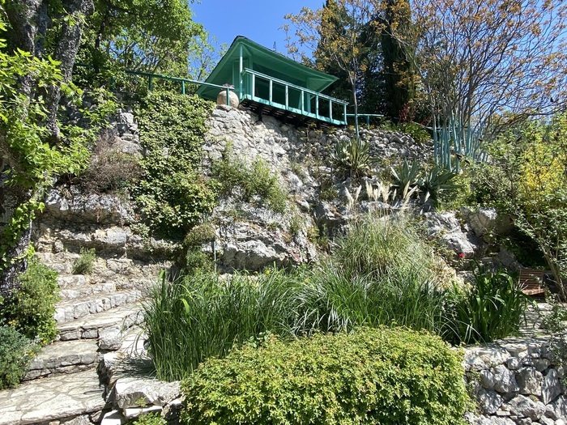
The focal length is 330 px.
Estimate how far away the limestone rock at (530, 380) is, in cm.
325.0
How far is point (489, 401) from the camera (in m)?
3.039
